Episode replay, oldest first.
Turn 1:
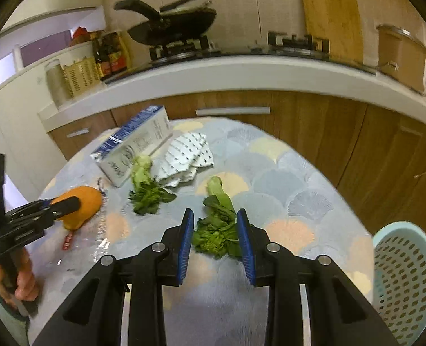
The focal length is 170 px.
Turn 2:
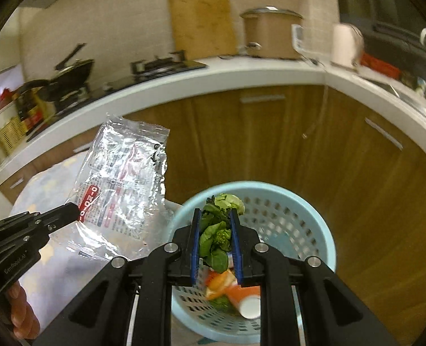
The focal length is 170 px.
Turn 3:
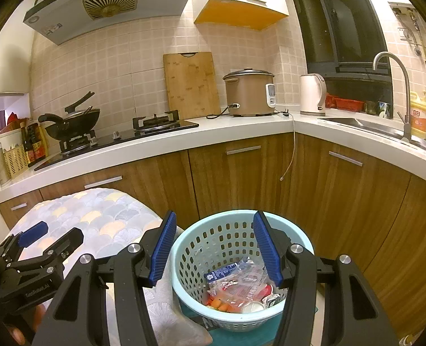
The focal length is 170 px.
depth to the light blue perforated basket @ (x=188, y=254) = 13.5 inches
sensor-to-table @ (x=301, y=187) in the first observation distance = 7.2 inches
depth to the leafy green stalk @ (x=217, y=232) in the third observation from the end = 5.5 inches
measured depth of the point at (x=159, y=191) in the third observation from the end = 7.3 inches
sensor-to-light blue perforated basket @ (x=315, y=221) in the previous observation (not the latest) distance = 9.3 inches
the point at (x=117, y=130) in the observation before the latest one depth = 6.9 inches
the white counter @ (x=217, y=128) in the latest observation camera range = 21.5 inches
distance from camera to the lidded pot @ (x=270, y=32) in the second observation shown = 18.8 inches
